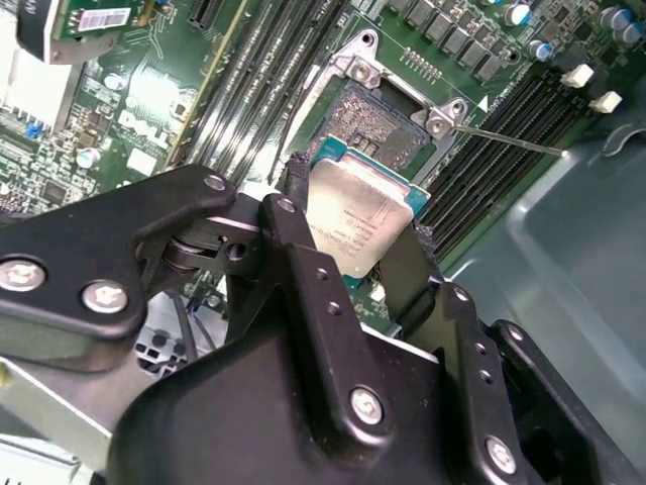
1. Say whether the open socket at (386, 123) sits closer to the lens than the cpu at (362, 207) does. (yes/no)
No.
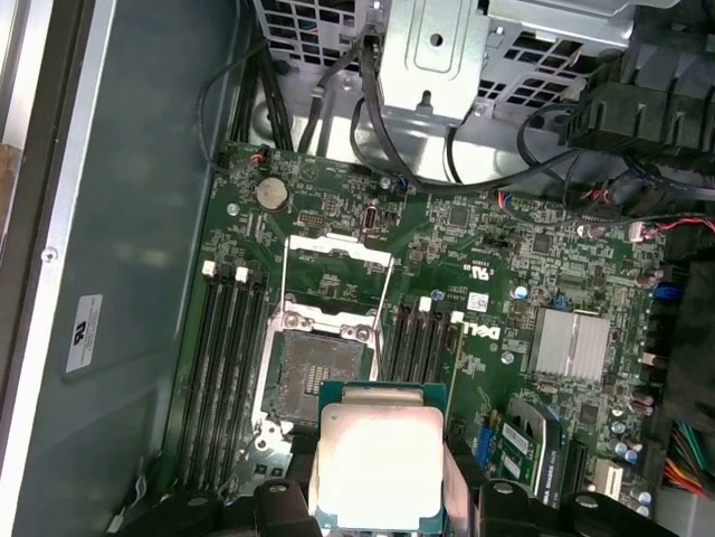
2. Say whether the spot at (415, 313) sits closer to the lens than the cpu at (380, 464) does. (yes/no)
No.
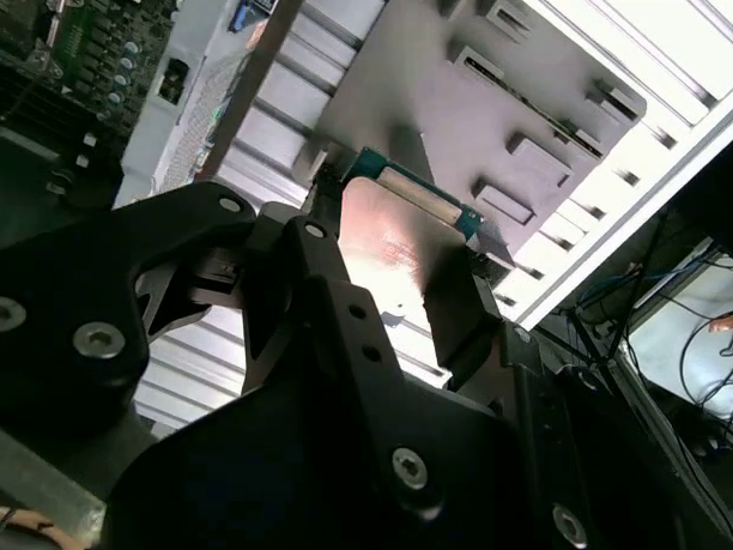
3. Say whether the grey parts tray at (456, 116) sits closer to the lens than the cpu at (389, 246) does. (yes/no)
No.
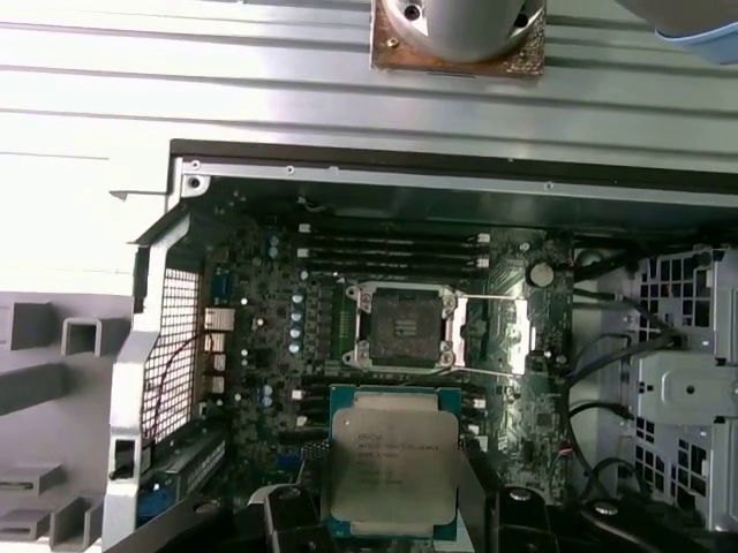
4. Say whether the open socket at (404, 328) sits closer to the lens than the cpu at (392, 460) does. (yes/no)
No.
